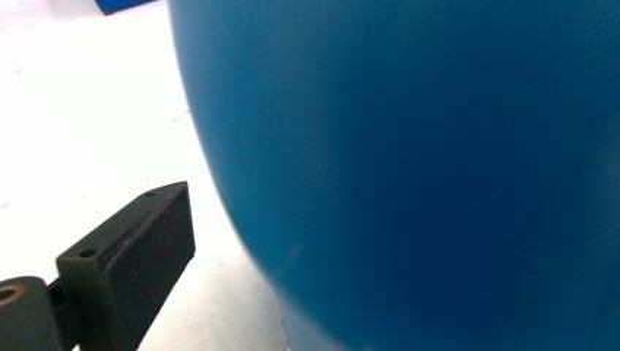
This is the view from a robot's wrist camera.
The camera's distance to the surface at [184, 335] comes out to 152 mm.
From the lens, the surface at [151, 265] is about 76 mm away.
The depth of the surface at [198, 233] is 184 mm.
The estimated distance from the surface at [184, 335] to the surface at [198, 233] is 54 mm.
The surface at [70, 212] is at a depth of 192 mm.
